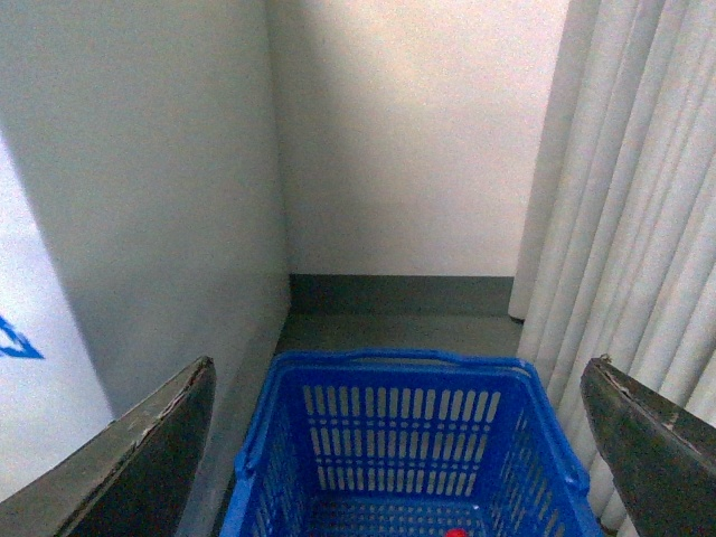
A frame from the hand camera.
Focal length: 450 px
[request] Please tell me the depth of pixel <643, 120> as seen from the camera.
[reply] 19.0 in
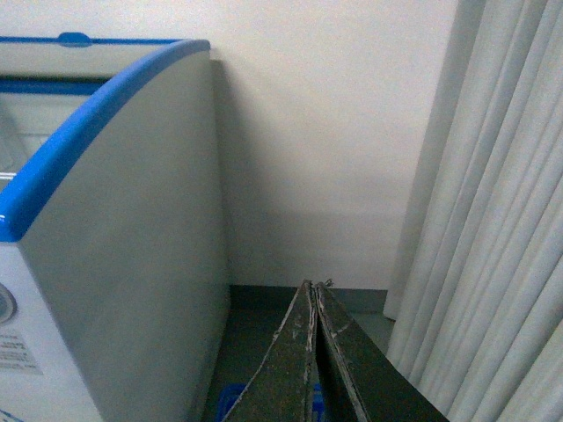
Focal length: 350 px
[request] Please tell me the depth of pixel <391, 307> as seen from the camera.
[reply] 40.9 in
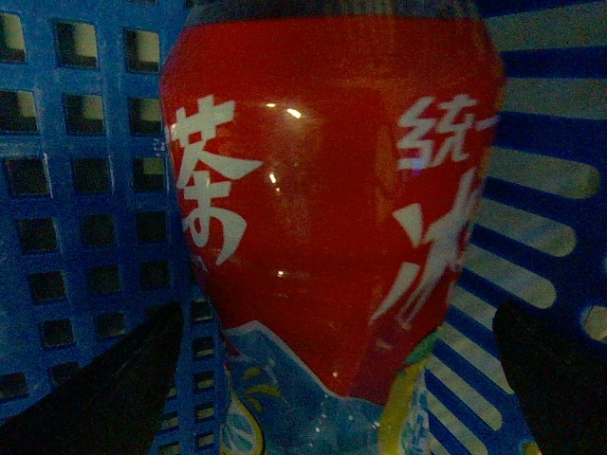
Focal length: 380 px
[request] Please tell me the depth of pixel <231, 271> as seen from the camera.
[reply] 2.5 in
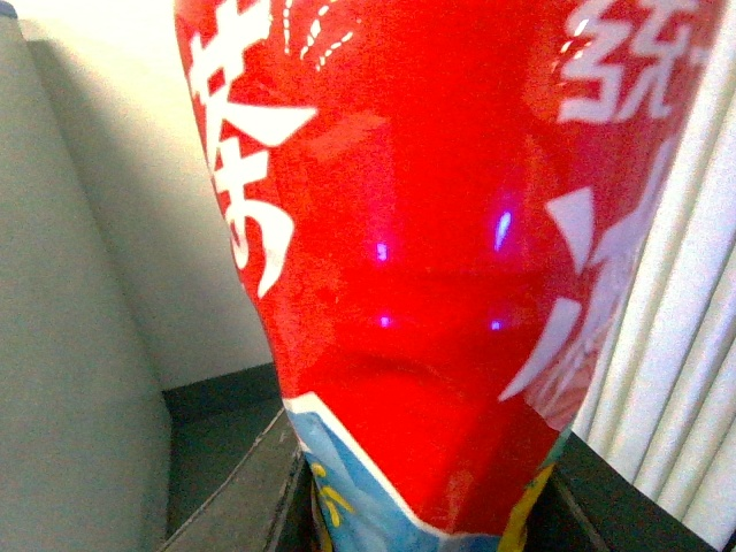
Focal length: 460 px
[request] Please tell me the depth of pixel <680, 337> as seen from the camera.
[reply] 14.8 in
